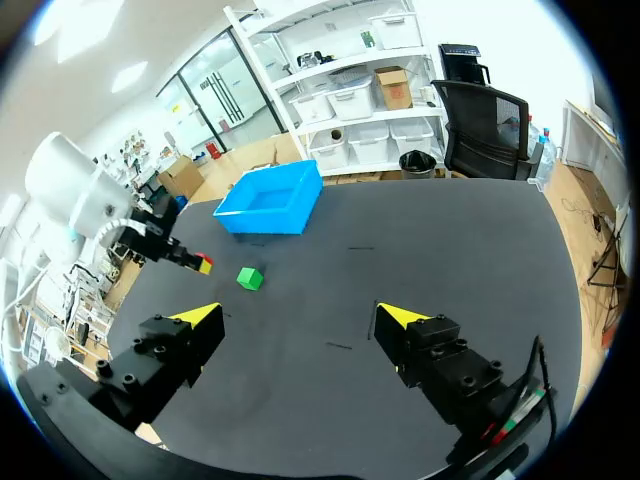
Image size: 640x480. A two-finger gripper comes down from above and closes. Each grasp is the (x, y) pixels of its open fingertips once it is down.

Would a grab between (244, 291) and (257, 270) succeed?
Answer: Yes

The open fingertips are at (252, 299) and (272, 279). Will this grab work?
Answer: No

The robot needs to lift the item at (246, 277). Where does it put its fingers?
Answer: [[245, 298], [264, 266]]

